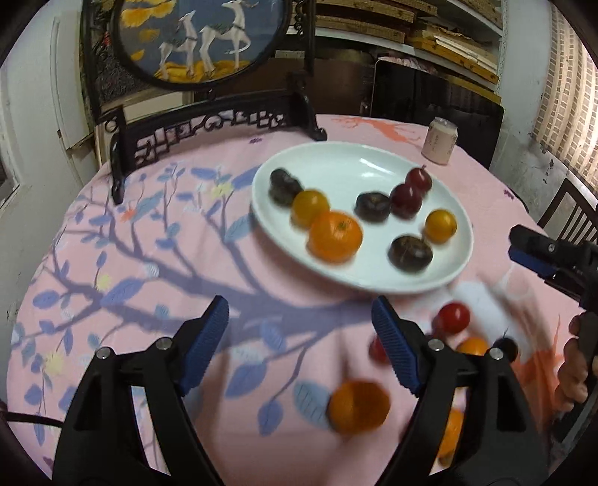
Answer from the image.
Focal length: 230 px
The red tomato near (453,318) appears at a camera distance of 0.14 meters.
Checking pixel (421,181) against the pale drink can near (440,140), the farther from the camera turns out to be the pale drink can near (440,140).
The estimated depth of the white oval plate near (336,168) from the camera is 0.31 meters.
